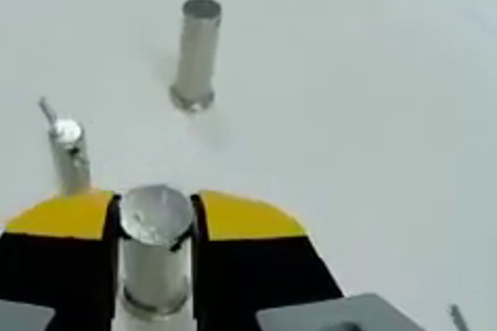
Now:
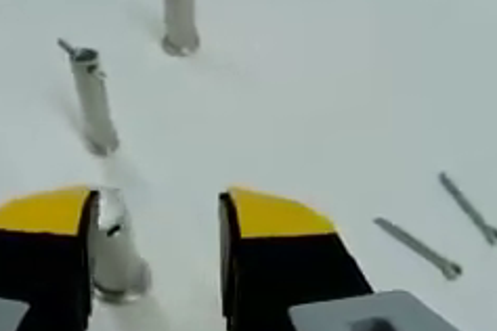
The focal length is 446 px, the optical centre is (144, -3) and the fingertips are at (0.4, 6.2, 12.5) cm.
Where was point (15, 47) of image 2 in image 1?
[12, 52]
